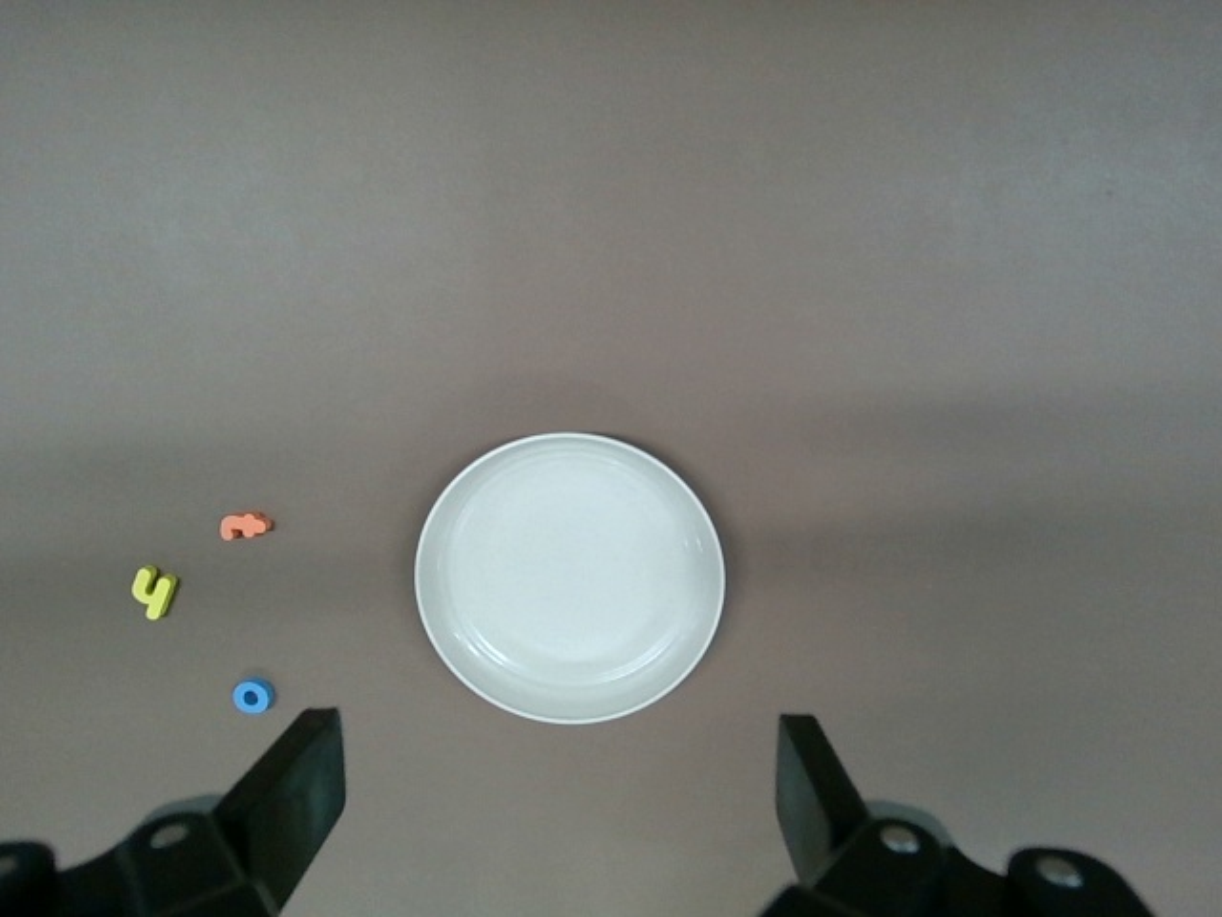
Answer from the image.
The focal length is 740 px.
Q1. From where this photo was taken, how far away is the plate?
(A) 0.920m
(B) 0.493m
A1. (B)

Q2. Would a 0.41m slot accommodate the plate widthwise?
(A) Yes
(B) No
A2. (A)

